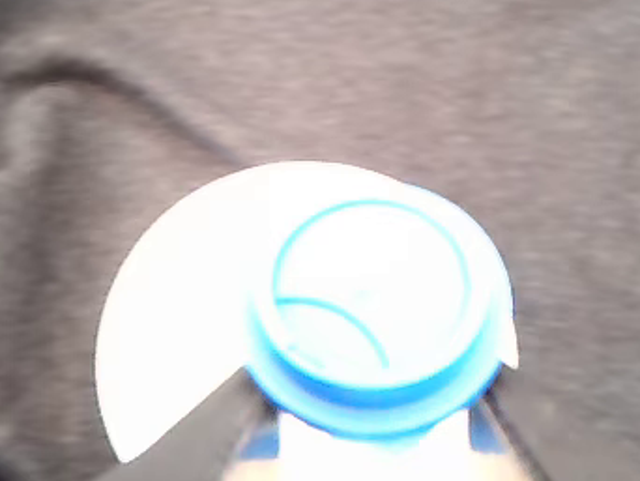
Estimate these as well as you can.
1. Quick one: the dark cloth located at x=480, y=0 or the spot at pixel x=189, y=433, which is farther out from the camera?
dark cloth located at x=480, y=0
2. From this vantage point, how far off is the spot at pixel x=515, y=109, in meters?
0.276
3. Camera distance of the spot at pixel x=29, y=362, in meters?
0.243
